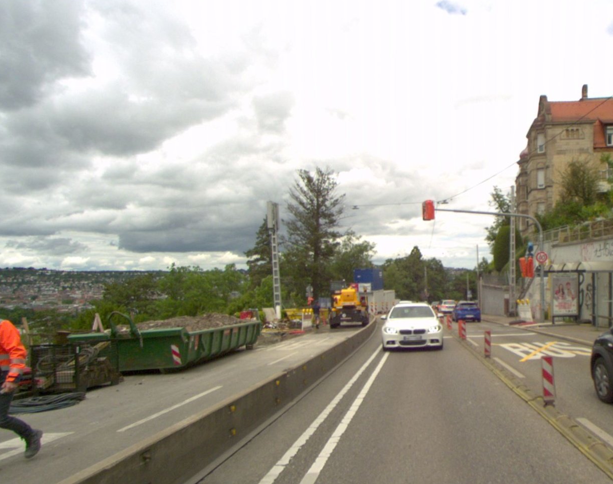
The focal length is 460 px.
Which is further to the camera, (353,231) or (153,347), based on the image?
(353,231)

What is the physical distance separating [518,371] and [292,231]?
4447 centimetres

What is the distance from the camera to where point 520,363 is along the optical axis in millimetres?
10140

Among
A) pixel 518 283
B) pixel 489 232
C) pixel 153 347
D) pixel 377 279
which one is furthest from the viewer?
pixel 489 232

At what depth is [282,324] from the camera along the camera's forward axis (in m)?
29.3

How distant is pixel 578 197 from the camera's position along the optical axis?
116 feet

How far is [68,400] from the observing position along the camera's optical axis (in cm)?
997

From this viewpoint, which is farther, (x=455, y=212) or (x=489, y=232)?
(x=489, y=232)

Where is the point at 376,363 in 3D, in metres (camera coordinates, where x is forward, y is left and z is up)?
(11.68, -1.86, -3.14)

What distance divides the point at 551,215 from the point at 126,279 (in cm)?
6510

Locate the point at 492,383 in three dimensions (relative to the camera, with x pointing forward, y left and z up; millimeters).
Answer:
(8003, -3547, -2673)

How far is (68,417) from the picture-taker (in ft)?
27.2

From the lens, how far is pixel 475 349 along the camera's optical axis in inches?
538

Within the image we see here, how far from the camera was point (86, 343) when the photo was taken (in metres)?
11.5

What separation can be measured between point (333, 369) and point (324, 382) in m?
1.13

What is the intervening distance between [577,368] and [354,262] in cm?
5346

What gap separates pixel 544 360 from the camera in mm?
10242

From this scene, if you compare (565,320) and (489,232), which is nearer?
(565,320)

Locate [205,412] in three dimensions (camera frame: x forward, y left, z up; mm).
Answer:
(7658, 1515, -2725)

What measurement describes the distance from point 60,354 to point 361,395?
558 cm

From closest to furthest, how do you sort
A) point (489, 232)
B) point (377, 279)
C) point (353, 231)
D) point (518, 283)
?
point (518, 283)
point (377, 279)
point (353, 231)
point (489, 232)

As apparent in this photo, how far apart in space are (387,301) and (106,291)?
43.0 metres

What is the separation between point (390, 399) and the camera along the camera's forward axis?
730 centimetres
